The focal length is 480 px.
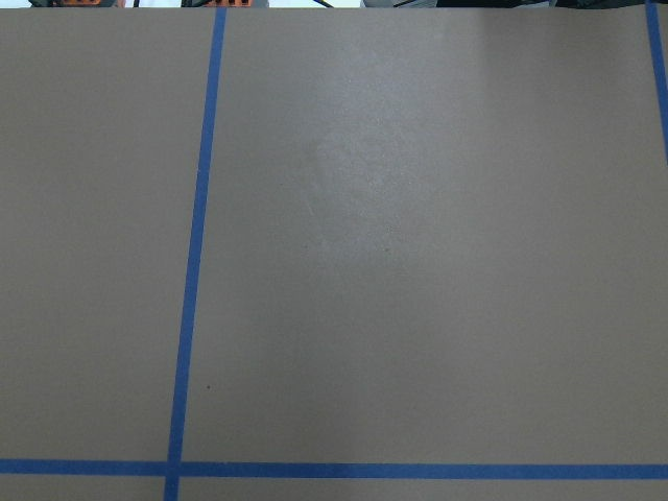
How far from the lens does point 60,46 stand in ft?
1.448

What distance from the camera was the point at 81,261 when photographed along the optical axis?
387 mm

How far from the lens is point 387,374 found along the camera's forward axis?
36.3 centimetres

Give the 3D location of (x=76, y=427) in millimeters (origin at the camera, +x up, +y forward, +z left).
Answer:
(-132, 354, 190)

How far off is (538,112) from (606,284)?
0.158 meters

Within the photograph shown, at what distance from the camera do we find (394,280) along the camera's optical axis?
1.253ft

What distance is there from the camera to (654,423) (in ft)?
1.155

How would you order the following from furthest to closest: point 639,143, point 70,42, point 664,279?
point 70,42, point 639,143, point 664,279

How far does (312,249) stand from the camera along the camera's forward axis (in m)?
0.389

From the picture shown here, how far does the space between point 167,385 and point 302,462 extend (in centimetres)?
11.5

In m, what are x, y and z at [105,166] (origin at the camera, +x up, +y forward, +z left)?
(0.070, 0.409, 0.194)

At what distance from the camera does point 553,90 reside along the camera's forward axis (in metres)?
0.426

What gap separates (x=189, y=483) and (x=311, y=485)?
0.087m

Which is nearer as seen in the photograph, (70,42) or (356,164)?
(356,164)

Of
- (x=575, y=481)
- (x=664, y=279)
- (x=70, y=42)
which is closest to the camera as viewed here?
(x=575, y=481)

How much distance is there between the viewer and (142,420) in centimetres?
35.5

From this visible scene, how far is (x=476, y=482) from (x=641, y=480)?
11.8 cm

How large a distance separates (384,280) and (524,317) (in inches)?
4.40

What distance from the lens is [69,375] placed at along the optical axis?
36.4cm

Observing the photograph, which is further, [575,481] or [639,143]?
[639,143]

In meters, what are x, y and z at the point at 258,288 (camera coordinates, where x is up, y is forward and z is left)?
(-0.032, 0.381, 0.060)

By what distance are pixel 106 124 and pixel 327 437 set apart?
0.321m
